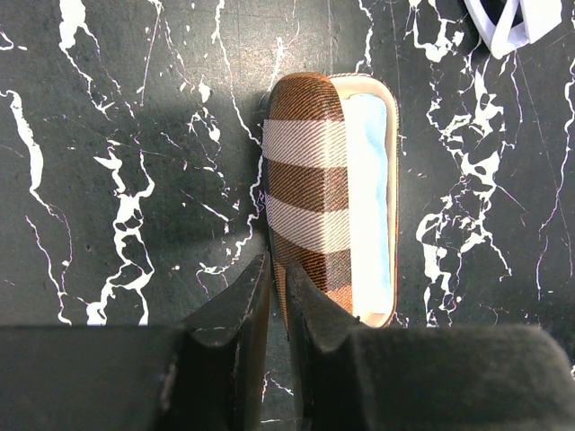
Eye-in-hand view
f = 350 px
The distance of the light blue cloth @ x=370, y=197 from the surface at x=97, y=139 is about 14.9 cm.
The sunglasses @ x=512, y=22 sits 19.1 cm from the camera.
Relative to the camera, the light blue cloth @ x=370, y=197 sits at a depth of 19.7 cm.
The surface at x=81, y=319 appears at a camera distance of 21.0 cm.
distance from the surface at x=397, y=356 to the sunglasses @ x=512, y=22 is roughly 23.1 cm
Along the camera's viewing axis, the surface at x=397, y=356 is 3.2 cm out.
